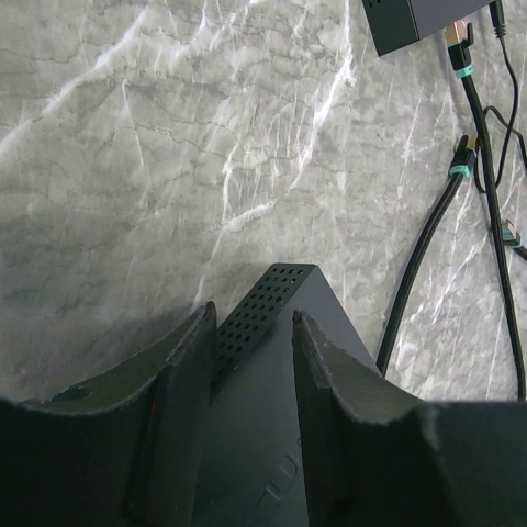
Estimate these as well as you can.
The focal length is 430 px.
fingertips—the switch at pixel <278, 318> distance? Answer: 1.5 centimeters
